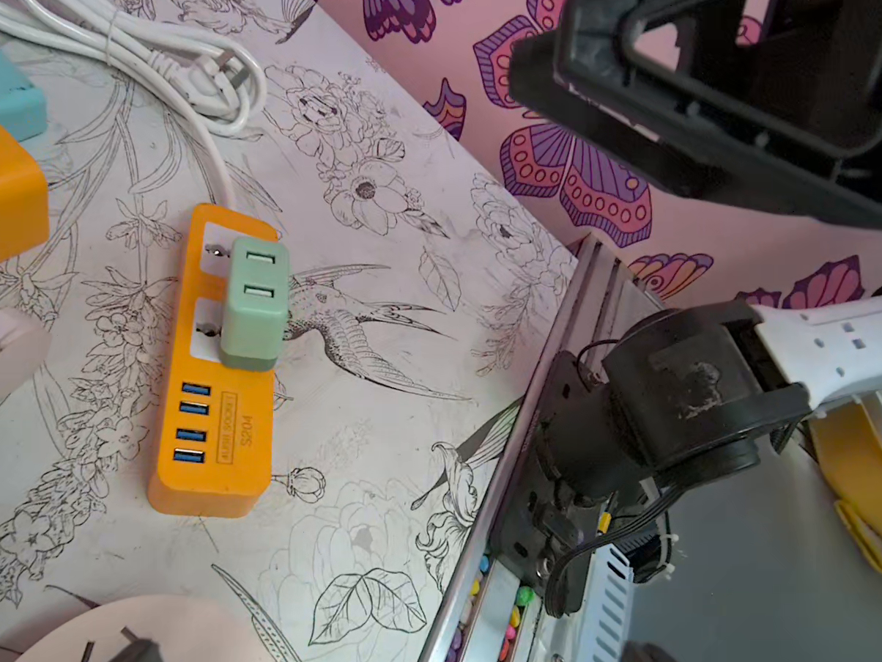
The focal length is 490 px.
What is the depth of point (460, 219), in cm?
45.8
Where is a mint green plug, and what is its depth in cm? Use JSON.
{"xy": [257, 284], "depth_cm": 22.4}
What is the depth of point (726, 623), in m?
0.38
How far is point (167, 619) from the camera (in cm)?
18.7
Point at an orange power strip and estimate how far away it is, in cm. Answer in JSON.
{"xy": [218, 404], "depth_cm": 23.2}
